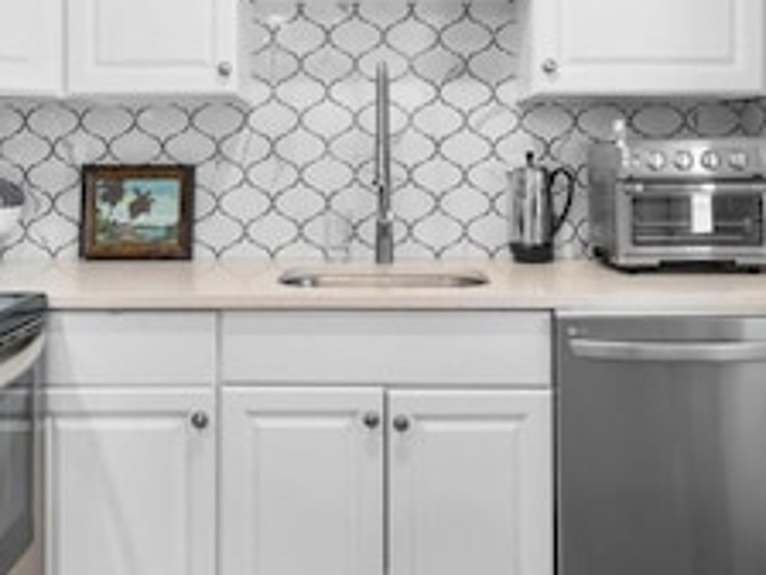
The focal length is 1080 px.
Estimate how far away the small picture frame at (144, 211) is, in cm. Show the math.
Edge pixels: (79, 211), (194, 211)
True size ≈ 32.8 cm
Size in pixels = 194 - 79 = 115 px
Distance from the camera = focal length * true size / size in pixels = 1080 * 32.8 / 115 = 308.0 cm
